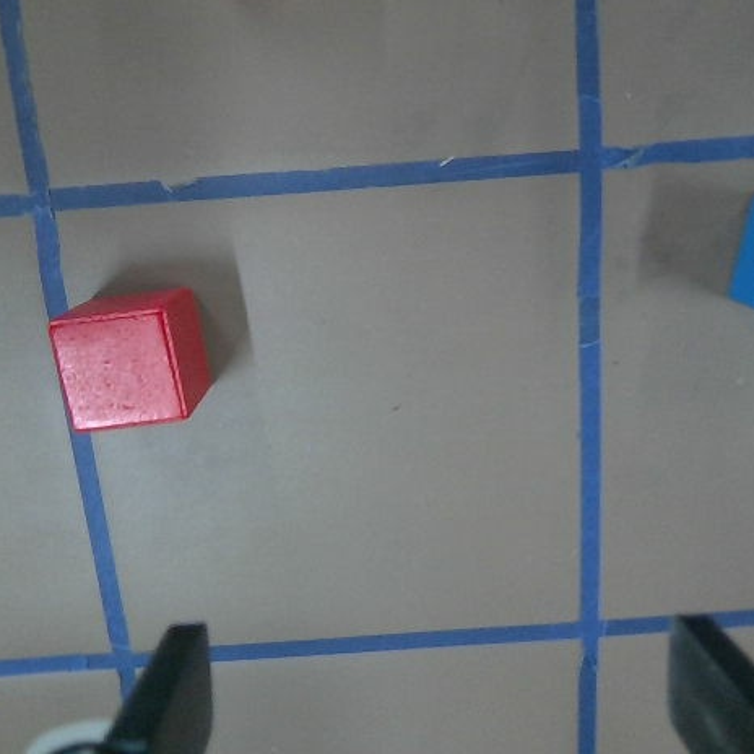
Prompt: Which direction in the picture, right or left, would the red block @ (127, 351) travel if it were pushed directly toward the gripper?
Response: Right

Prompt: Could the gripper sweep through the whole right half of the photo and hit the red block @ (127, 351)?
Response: No

